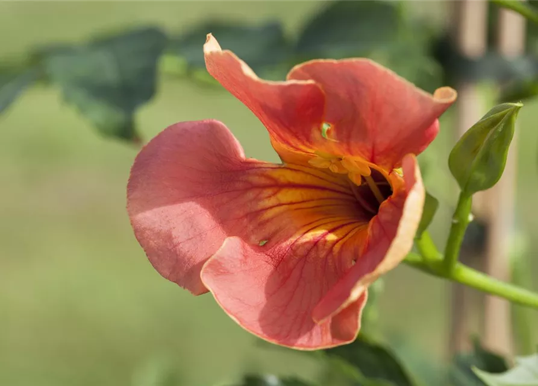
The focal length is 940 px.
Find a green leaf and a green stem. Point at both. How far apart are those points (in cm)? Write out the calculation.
Green leaf: at (109, 78), depth: about 26.1 cm
Green stem: at (457, 232), depth: about 19.5 cm
Offset across the image: about 9.3 cm
Depth offset = 26.1 - 19.5 = 6.6 cm
Distance = sqrt(offset across the image^2 + depth offset^2) = sqrt(9.3^2 + 6.6^2) = 11.4 cm
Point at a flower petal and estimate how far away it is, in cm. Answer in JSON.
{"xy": [225, 200], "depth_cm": 19.5}
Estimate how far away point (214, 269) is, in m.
0.18
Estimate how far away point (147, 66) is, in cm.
25.7
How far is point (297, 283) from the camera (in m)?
0.18
